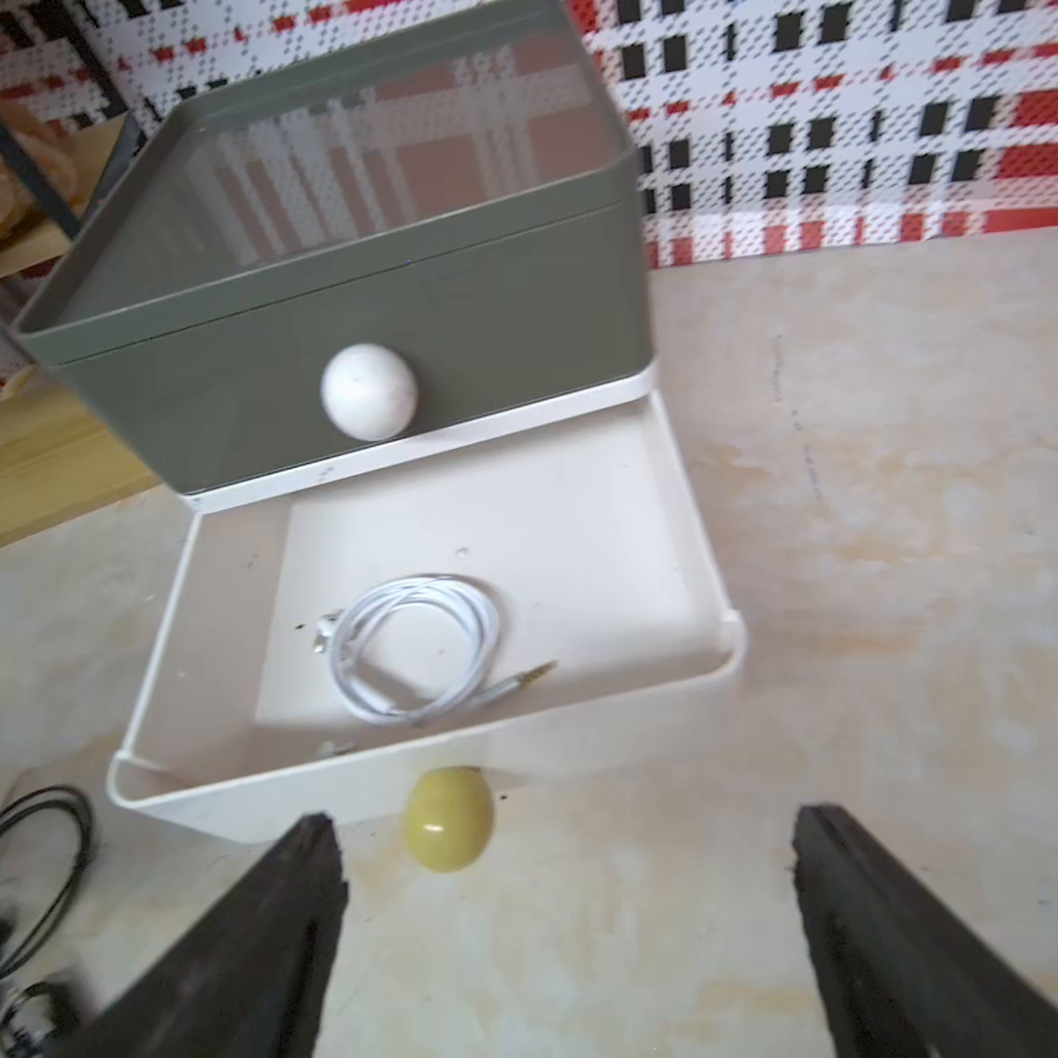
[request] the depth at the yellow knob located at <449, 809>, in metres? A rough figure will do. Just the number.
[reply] 0.18
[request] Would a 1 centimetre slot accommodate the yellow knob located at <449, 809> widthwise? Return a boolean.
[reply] false
